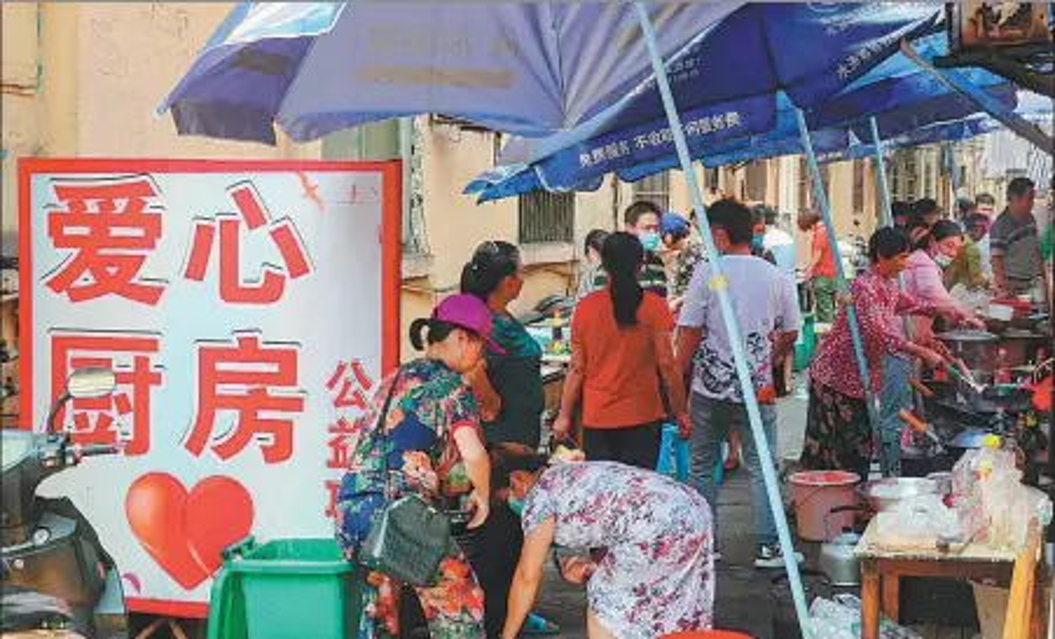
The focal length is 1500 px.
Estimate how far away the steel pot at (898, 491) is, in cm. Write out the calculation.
Opposite edges: (863, 502), (933, 479)
Real span ≈ 30.7 cm
Span in the image = √((933 − 863)² + (502 − 479)²) = 74 px
Distance = focal length × real span ÷ span in the image = 1500 × 30.7 ÷ 74 = 622.3 cm
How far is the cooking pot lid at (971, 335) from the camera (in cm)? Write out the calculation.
Opposite edges: (938, 334), (998, 336)
Real span ≈ 36.2 cm
Span in the image = √((998 − 938)² + (336 − 334)²) = 60 px
Distance = focal length × real span ÷ span in the image = 1500 × 36.2 ÷ 60 = 905.0 cm
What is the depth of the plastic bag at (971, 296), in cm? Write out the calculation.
Opposite edges: (949, 292), (989, 301)
Real span ≈ 30.6 cm
Span in the image = √((989 − 949)² + (301 − 292)²) = 41 px
Distance = focal length × real span ÷ span in the image = 1500 × 30.6 ÷ 41 = 1119.5 cm
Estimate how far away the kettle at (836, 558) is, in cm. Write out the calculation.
Opposite edges: (845, 530), (845, 586)
Real span ≈ 24.2 cm
Span in the image = 586 − 530 = 56 px
Distance = focal length × real span ÷ span in the image = 1500 × 24.2 ÷ 56 = 648.2 cm
